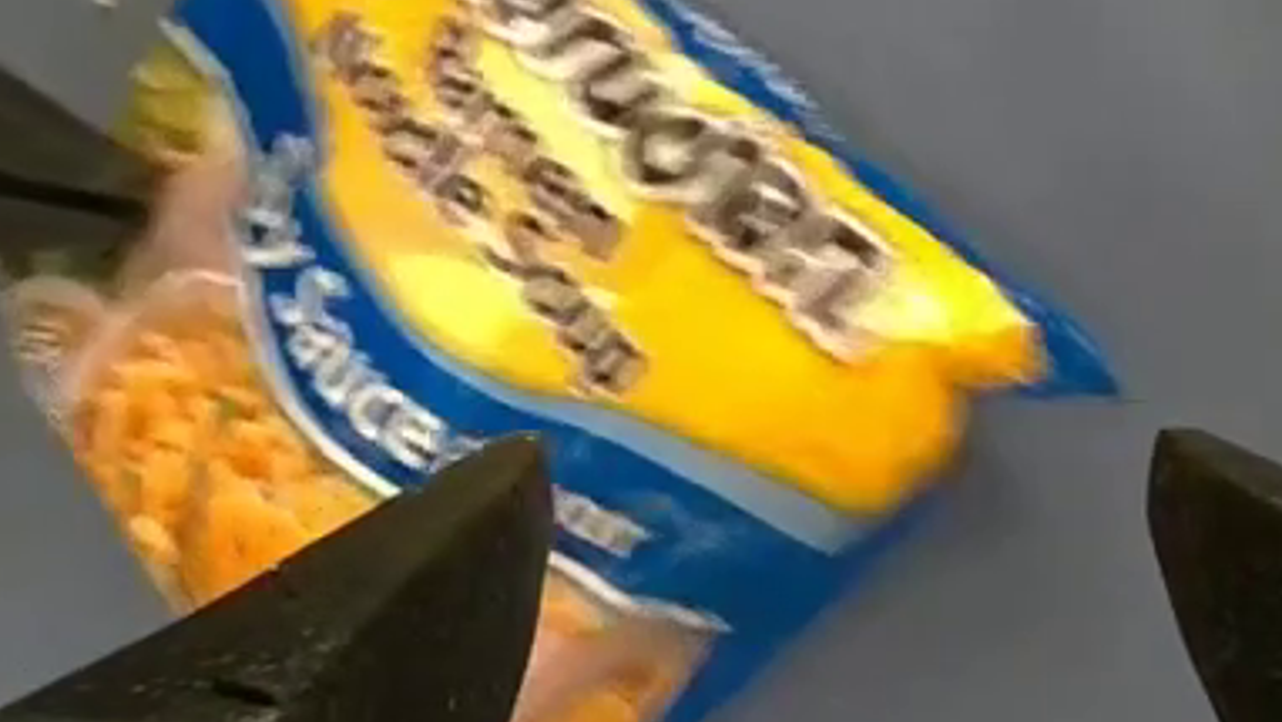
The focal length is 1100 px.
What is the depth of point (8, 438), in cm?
21.2
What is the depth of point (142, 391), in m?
0.153
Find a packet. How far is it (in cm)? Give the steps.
Pixel: (521, 219)
Edge pixels: (172, 599), (752, 55)
Span in the image = √((752 − 172)² + (599 − 55)²) = 795 px
True span ≈ 10.7 cm
Distance from the camera = focal length × true span / span in the image = 1100 × 10.7 / 795 = 14.8 cm
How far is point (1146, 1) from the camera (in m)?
0.152
